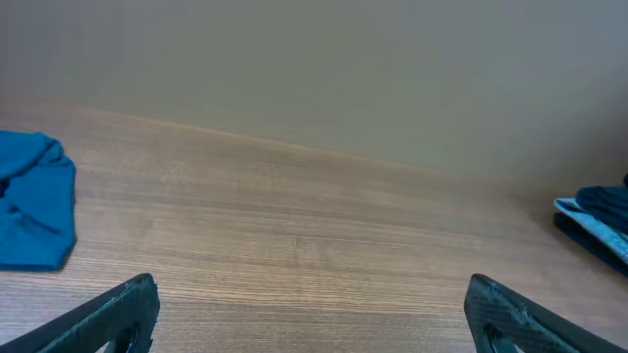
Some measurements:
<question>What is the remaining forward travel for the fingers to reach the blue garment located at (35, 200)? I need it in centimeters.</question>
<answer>Approximately 20.4 cm.</answer>
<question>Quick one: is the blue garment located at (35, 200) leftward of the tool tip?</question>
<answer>Yes.</answer>
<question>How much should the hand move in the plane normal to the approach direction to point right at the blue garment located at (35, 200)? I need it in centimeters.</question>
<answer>Left 28.1 cm and down 8.9 cm.</answer>
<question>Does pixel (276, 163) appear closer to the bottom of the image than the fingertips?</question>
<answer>No.</answer>
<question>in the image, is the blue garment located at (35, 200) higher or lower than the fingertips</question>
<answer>Higher.</answer>
